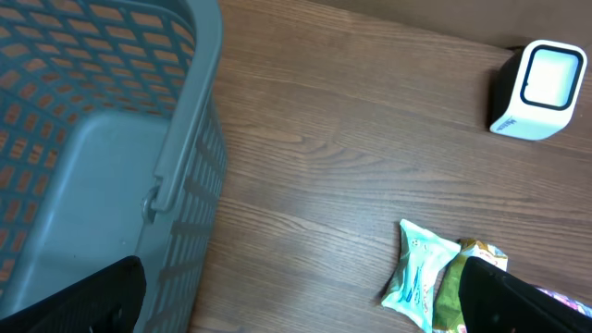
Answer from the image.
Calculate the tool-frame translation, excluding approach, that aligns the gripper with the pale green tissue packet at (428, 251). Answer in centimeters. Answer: right by 17.8 cm, then down by 20.8 cm
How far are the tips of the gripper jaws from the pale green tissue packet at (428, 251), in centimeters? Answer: 36.6 cm
